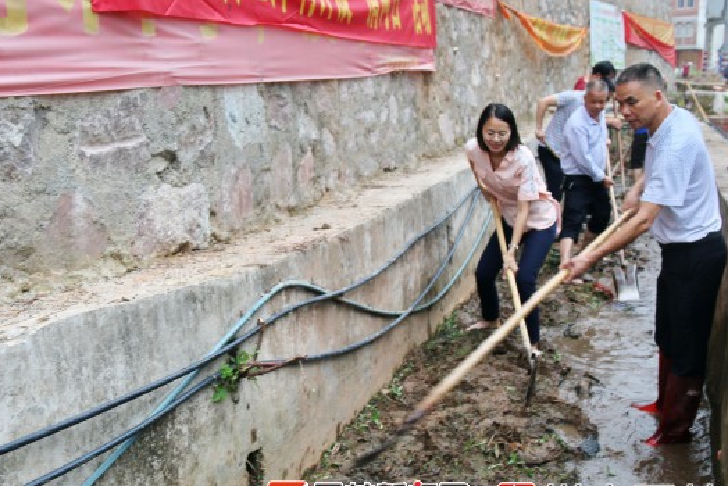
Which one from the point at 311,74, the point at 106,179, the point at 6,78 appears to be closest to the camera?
the point at 6,78

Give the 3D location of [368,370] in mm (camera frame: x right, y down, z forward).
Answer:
(23, 679, 3781)

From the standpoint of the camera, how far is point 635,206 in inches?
140

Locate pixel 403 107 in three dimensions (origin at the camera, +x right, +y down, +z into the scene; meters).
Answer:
(0.32, -1.11, 5.70)

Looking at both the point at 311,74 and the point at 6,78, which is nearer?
the point at 6,78

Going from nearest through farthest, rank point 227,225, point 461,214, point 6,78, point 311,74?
point 6,78 < point 227,225 < point 311,74 < point 461,214

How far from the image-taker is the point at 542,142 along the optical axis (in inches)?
238

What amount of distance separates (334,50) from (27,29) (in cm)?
236

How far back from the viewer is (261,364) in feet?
9.04

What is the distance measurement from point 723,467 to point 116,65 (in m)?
2.91

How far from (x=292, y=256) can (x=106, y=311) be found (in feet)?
3.34

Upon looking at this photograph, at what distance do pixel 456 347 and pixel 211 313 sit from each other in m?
2.30

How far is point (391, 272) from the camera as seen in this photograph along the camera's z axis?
4010mm

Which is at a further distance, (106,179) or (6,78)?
(106,179)

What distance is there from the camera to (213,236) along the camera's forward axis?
326cm

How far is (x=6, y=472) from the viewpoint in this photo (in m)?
1.81

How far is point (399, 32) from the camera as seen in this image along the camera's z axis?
5354 millimetres

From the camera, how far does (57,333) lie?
1.97m

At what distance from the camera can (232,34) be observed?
333cm

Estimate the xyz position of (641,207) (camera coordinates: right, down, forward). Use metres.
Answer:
(1.14, -0.15, 2.95)

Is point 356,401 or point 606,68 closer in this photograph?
point 356,401

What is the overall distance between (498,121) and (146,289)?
2222mm

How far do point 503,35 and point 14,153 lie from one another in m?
7.26
